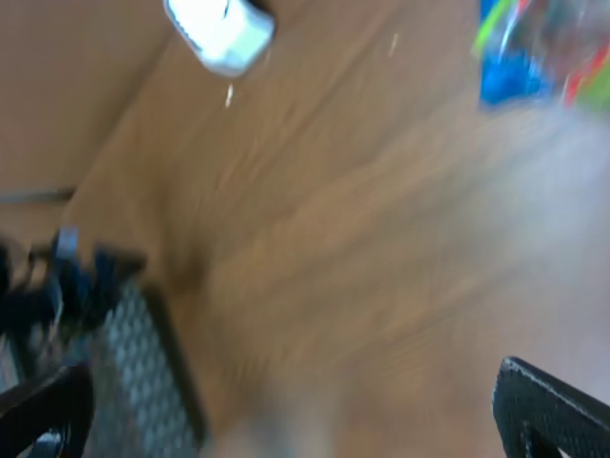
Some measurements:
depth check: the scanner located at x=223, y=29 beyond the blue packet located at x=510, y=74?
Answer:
Yes
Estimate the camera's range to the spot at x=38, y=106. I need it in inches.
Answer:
About 28.2 in
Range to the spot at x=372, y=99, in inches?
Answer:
About 18.1 in
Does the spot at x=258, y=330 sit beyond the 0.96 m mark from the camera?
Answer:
No
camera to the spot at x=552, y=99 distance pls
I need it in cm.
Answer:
About 35.2 cm
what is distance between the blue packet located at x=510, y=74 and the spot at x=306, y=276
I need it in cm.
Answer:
About 33.3 cm
